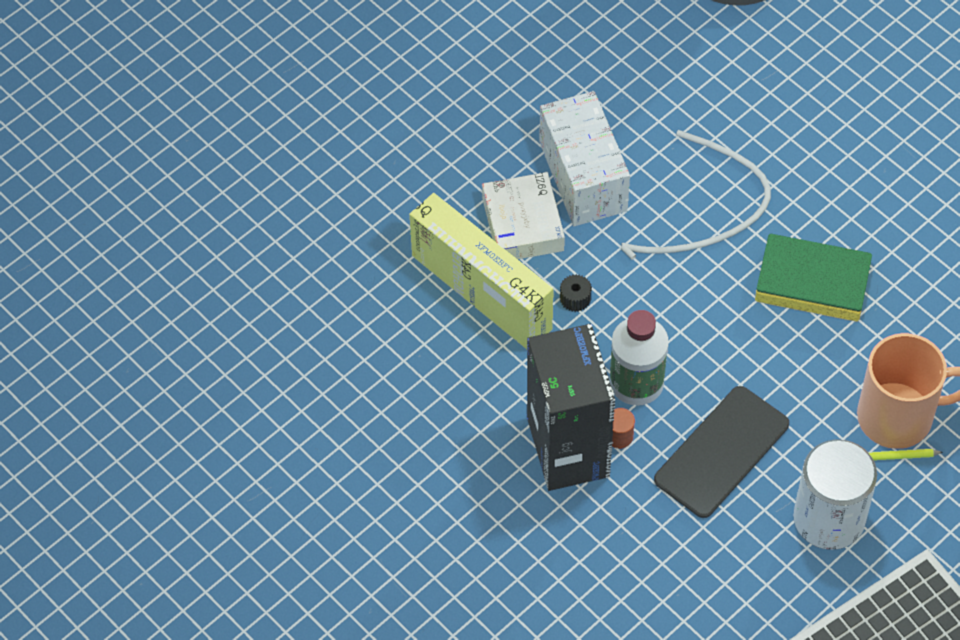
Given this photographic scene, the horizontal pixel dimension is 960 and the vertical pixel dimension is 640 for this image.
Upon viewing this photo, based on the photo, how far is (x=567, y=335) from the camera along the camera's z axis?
101.98 inches

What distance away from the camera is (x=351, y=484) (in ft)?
8.858

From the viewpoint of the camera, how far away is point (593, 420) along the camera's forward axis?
8.466 feet

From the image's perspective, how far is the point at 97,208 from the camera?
287.8cm

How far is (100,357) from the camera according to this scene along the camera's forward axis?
278.1cm

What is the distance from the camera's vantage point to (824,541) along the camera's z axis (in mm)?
2636

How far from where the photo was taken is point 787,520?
267.2 cm

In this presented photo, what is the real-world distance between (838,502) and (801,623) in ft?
0.458

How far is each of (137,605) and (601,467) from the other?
496mm

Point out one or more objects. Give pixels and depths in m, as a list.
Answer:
- box (569, 406): 2.549 m
- gear (575, 293): 2.787 m

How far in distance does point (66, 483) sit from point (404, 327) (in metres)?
0.398

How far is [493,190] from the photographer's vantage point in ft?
9.346

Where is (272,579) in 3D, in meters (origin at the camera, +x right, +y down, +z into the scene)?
(-0.213, 0.266, 2.646)

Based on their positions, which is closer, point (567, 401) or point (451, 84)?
point (567, 401)

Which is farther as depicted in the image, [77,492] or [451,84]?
[451,84]

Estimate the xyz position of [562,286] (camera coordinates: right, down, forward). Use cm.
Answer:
(8.9, -3.6, 279.1)

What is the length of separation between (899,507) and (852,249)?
30.1 cm

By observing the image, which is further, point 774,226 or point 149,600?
point 774,226
